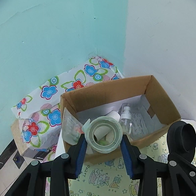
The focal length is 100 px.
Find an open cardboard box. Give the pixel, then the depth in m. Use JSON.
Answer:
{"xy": [107, 88], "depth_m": 0.244}

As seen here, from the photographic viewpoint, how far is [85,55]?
552 mm

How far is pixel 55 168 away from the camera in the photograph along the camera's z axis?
0.188 feet

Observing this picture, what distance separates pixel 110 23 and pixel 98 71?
0.854 ft

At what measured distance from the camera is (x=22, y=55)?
30.1 centimetres

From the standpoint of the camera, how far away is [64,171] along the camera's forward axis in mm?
57

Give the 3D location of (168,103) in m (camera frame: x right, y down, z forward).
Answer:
(0.163, 0.011, 0.201)

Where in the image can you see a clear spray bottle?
[125, 117]

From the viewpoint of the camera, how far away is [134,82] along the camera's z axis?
252mm

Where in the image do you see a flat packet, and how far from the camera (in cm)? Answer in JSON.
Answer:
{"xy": [69, 125], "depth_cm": 17.9}

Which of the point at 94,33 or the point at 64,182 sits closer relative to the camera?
the point at 64,182

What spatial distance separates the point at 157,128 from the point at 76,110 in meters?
0.231

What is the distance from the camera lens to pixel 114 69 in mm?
560

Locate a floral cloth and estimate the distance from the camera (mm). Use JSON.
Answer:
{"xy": [51, 91], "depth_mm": 448}

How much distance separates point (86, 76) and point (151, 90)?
1.089ft

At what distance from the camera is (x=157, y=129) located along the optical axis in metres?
0.250

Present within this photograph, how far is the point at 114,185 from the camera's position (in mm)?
219

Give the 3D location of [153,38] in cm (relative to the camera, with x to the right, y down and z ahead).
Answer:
(20.0, -22.7, 29.6)

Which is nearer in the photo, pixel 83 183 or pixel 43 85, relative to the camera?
pixel 83 183

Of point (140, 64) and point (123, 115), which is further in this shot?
point (140, 64)

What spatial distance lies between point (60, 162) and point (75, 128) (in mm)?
123
